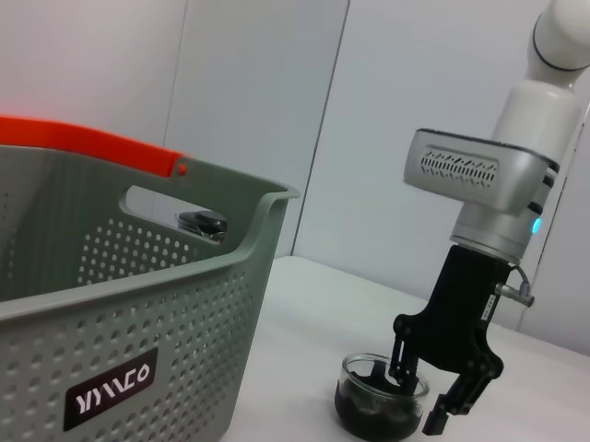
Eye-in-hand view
the surface at (52, 235)-the surface at (398, 95) closer to camera:
surface at (52, 235)
the surface at (194, 386)-the surface at (23, 425) closer to camera:
surface at (23, 425)
the surface at (447, 293)-the surface at (387, 187) closer to camera:
surface at (447, 293)
sensor-to-surface at (53, 45) distance (cm):
48
the surface at (23, 425) to the surface at (387, 187) straight line (cm):
77
